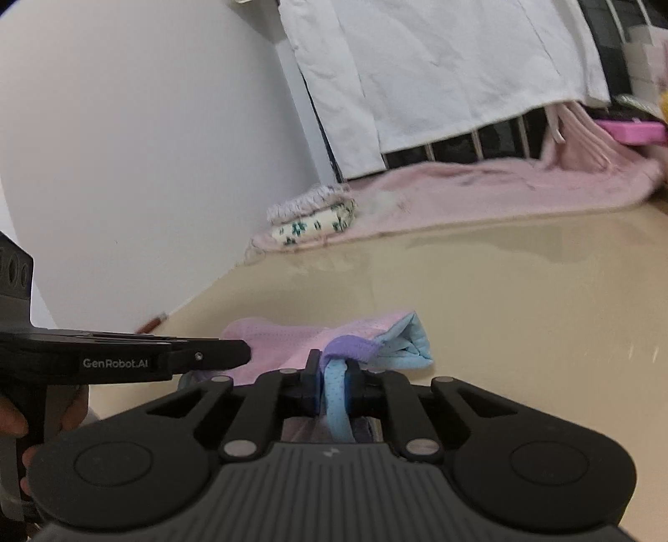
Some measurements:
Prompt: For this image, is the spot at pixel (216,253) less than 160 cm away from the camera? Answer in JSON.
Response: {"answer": true}

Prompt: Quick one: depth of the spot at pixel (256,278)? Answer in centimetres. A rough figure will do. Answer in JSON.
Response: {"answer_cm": 56}

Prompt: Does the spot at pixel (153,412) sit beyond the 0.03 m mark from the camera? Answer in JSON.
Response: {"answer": true}

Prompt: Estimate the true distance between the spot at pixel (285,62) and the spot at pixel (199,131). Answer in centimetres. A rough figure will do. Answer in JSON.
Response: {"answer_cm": 50}

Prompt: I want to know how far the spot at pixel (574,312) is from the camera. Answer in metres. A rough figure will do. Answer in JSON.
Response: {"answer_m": 0.21}

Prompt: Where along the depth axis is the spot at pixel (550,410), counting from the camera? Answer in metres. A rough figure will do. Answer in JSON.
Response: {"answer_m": 0.15}

